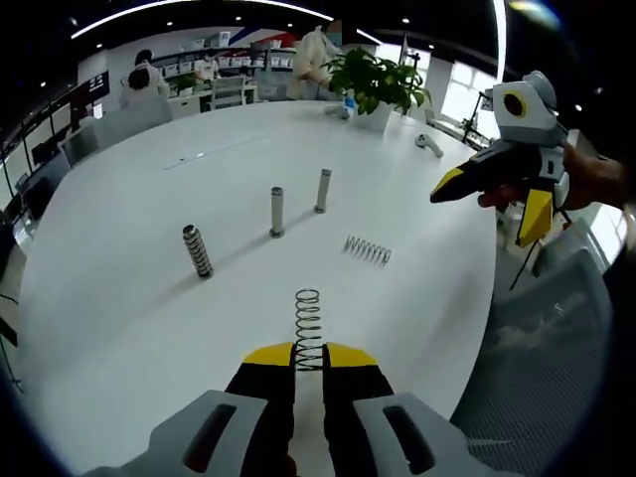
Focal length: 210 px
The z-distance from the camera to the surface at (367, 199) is 12.5 inches.
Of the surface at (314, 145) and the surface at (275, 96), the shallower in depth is the surface at (314, 145).
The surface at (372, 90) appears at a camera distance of 21.8 inches.
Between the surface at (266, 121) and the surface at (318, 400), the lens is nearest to the surface at (318, 400).
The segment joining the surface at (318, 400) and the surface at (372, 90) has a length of 31.7 inches.
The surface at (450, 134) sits 92.6 inches from the camera.
